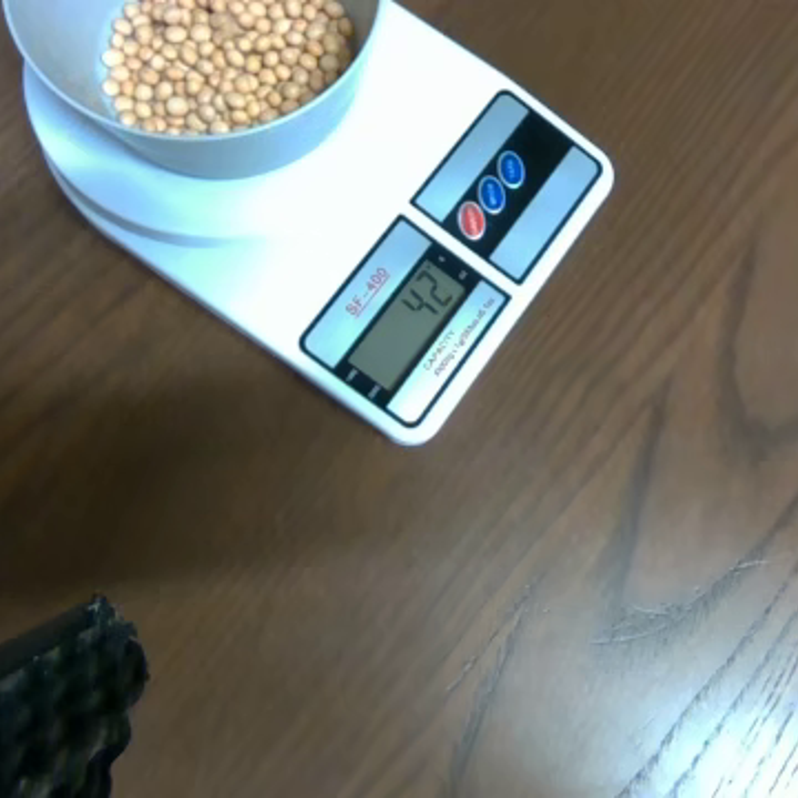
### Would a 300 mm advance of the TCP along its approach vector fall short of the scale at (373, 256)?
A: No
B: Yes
A

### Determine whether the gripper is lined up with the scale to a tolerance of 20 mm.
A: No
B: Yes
A

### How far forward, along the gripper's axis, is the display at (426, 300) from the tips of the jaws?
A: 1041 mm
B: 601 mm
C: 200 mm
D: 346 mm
C

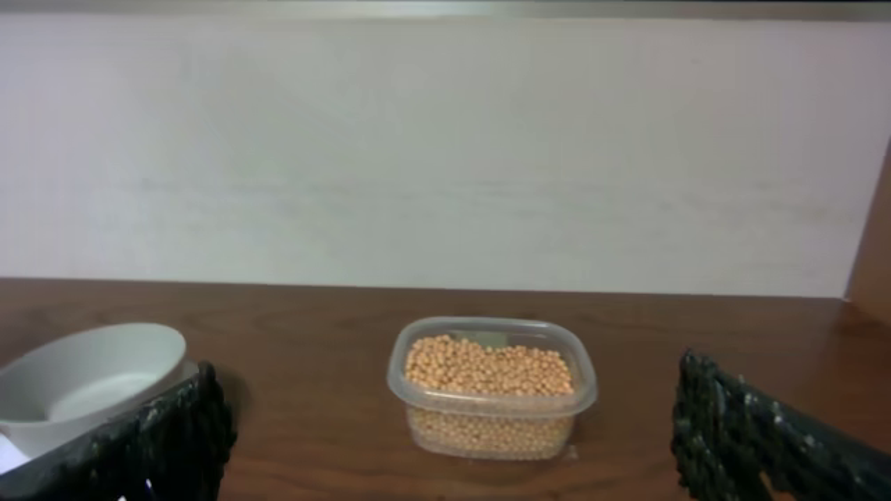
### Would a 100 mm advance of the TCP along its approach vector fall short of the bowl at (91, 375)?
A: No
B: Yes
B

